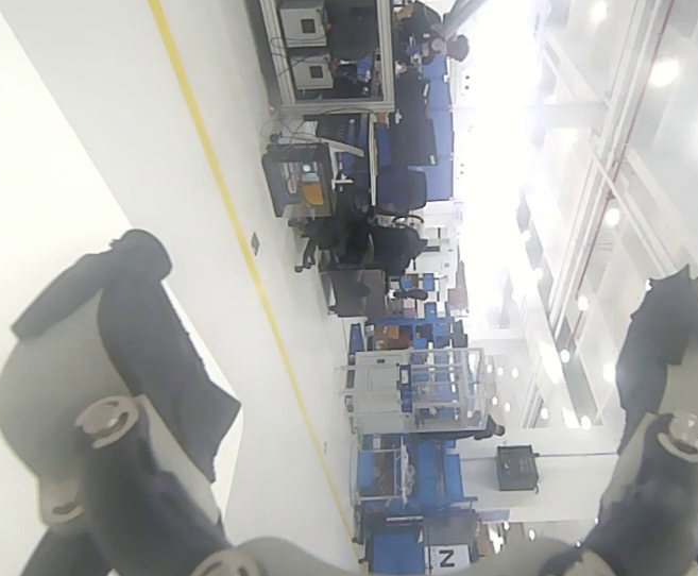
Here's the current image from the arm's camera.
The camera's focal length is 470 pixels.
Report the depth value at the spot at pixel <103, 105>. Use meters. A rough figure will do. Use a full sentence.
From the look of it, the spot at pixel <103, 105> is 1.7 metres from the camera.

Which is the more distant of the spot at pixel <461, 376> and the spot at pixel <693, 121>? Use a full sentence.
Of the spot at pixel <461, 376> and the spot at pixel <693, 121>, the one with the larger depth is the spot at pixel <461, 376>.

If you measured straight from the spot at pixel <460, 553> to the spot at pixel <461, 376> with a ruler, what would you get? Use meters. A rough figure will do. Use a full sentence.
The distance of the spot at pixel <460, 553> from the spot at pixel <461, 376> is about 2.3 metres.

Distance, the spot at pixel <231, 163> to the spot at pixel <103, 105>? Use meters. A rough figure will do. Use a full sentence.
The distance separating the spot at pixel <231, 163> and the spot at pixel <103, 105> is roughly 1.0 metres.

